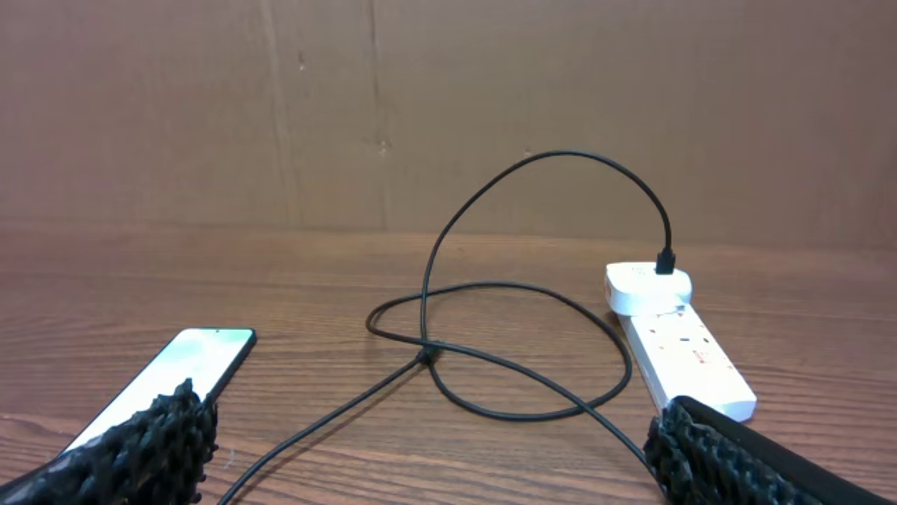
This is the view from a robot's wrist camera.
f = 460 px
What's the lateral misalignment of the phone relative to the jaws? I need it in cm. 21.1 centimetres left
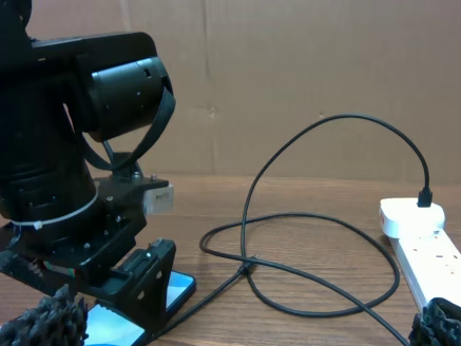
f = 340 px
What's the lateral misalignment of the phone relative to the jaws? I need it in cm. 12.6 centimetres left
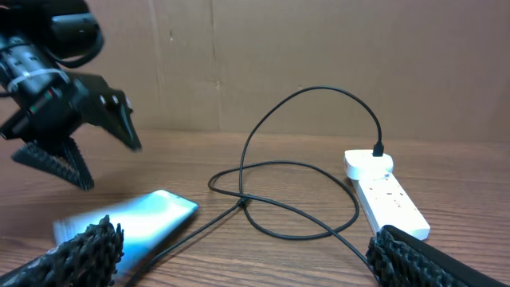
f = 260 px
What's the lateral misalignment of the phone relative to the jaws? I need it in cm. 13.4 centimetres left
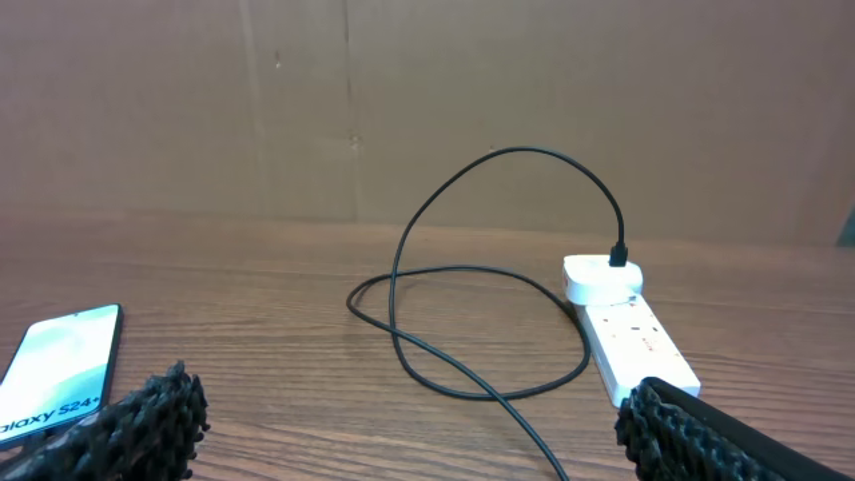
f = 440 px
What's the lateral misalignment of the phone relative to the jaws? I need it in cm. 28.9 centimetres left
